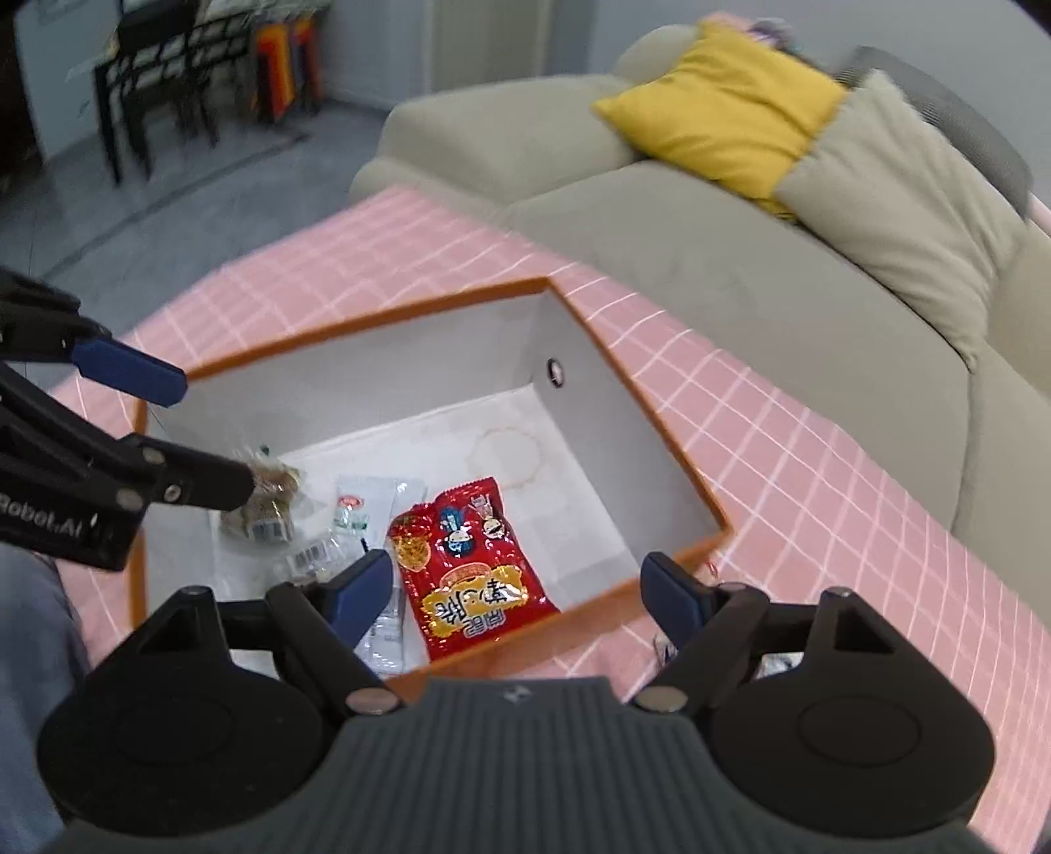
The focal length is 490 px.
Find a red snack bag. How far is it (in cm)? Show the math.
Location: (463, 564)
Edge pixels: (407, 594), (518, 543)
Size in pixels = sqrt((518 - 407)**2 + (594 - 543)**2) = 122 px
Physical size ~ 7.6 cm
Distance = focal length * physical size / size in pixels = 490 * 7.6 / 122 = 30.5 cm
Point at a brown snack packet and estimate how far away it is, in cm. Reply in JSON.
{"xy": [266, 502], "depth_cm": 29.6}
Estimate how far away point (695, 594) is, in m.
0.10
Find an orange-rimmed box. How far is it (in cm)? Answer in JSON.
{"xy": [370, 323], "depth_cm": 29.1}
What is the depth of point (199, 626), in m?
0.07
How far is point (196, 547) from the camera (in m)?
0.28
